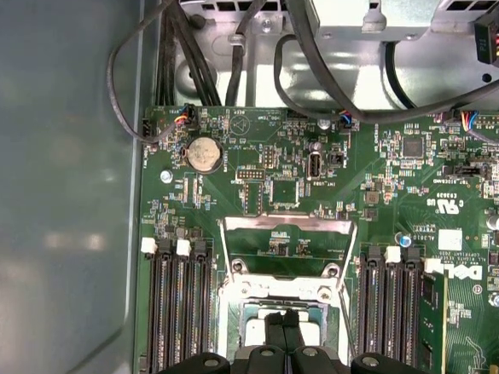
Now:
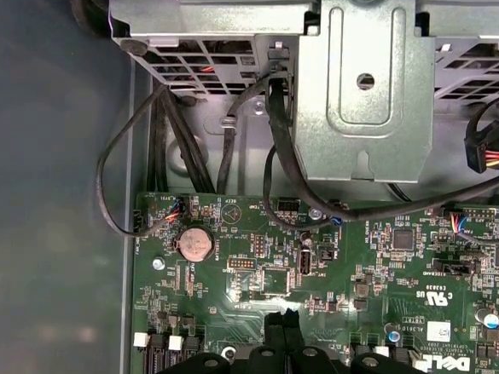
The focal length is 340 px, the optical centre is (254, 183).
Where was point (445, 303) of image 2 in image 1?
[456, 211]
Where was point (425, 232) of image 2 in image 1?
[435, 139]
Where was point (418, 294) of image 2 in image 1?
[428, 202]
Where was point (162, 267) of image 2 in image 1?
[170, 179]
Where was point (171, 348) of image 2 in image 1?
[178, 252]
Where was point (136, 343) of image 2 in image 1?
[143, 250]
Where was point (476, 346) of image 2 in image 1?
[488, 254]
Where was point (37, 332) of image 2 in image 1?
[47, 191]
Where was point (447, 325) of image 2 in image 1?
[458, 233]
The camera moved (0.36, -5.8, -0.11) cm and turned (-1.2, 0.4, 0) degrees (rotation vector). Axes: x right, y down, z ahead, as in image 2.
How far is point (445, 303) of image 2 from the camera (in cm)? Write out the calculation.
Same point in image 1: (456, 211)
Lens distortion: small
Corrected for the turn = (456, 211) rotated by (1.2, -0.4, 0) degrees = (453, 204)
Disparity in y = 204 - 303 = -99 px
Pixels from centre = 204 - 183 = 21 px
Depth = (focal length · move down - pixels from centre · move ahead) / disparity = (340 · (-5.8) - 21 · (-0.11)) / (-99) = (-1972 - (-2.31)) / (-99) = -1969.69 / (-99) = 19.9 cm
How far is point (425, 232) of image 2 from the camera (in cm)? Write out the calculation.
Same point in image 1: (435, 139)
Lens distortion: small
Corrected for the turn = (435, 139) rotated by (1.2, -0.4, 0) degrees = (432, 132)
Disparity in y = 132 - 232 = -100 px
Pixels from centre = 132 - 183 = -51 px
Depth = (focal length · move down - pixels from centre · move ahead) / disparity = (340 · (-5.8) - (-51) · (-0.11)) / (-100) = (-1972 - 5.61) / (-100) = -1977.61 / (-100) = 19.8 cm
